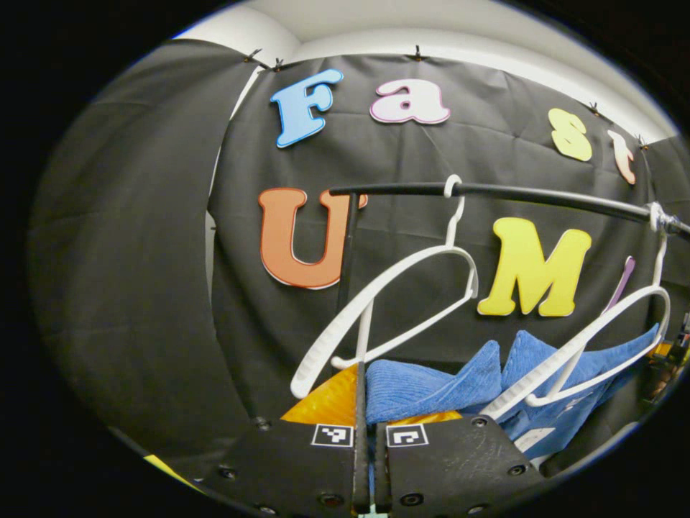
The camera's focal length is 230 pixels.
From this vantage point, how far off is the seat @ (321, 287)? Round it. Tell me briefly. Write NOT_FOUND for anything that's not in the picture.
NOT_FOUND
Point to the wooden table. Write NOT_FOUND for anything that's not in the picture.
NOT_FOUND
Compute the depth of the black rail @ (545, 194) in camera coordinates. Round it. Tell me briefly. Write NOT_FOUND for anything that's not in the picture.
It's about 14 cm away.
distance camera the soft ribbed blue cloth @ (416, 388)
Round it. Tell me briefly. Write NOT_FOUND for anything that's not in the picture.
That's 9 cm.
